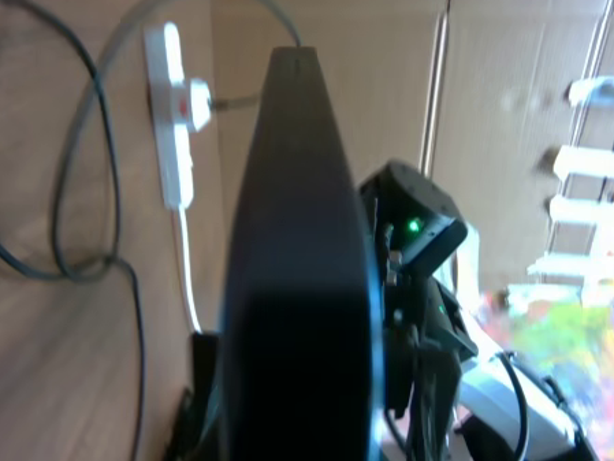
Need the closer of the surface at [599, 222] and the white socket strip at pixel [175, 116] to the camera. white socket strip at pixel [175, 116]
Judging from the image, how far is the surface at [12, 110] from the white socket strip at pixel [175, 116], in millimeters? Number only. 244
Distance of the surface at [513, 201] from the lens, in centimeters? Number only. 99.4
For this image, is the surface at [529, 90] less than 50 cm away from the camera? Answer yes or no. no
